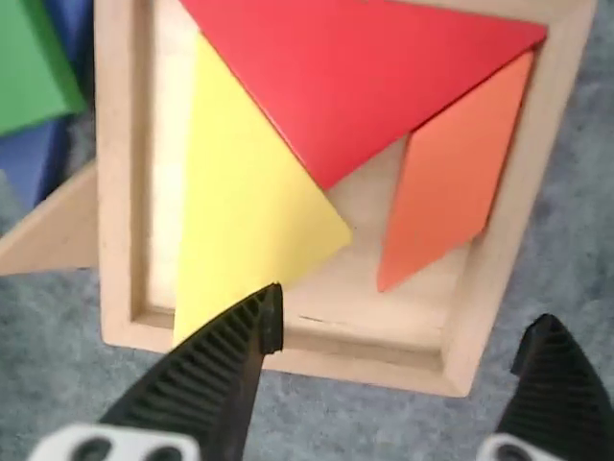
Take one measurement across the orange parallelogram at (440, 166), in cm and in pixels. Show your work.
Physical span ≈ 2.7 cm
Endpoints: (405, 156), (498, 183)
Span in the image = sqrt((498 - 405)^2 + (183 - 156)^2) = 97 px
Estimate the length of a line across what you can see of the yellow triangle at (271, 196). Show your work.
Physical span ≈ 4.3 cm
Endpoints: (184, 190), (329, 200)
Span in the image = sqrt((329 - 184)^2 + (200 - 190)^2) = 145 px
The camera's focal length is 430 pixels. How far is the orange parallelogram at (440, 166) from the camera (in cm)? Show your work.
Depth = focal length * physical span / span in the image = 430 * 2.7 / 97 = 12.0 cm
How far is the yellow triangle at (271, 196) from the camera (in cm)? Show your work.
Depth = focal length * physical span / span in the image = 430 * 4.3 / 145 = 12.8 cm
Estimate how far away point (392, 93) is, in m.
0.112
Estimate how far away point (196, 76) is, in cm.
11.6
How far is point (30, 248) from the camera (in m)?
0.125
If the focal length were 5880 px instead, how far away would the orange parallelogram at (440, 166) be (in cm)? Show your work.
Depth = focal length * physical span / span in the image = 5880 * 2.7 / 97 = 163.7 cm
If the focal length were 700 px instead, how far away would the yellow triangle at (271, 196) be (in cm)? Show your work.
Depth = focal length * physical span / span in the image = 700 * 4.3 / 145 = 20.8 cm
